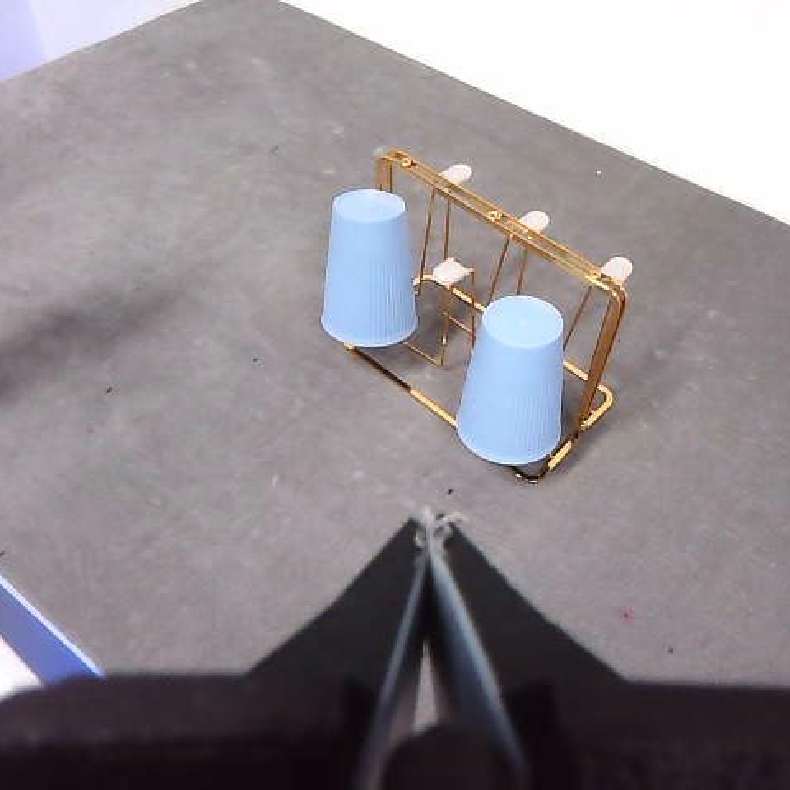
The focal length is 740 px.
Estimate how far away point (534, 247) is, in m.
0.524
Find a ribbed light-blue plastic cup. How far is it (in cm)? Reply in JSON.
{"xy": [369, 295], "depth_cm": 55.1}
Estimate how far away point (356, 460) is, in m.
0.599
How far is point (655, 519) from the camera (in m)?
0.584
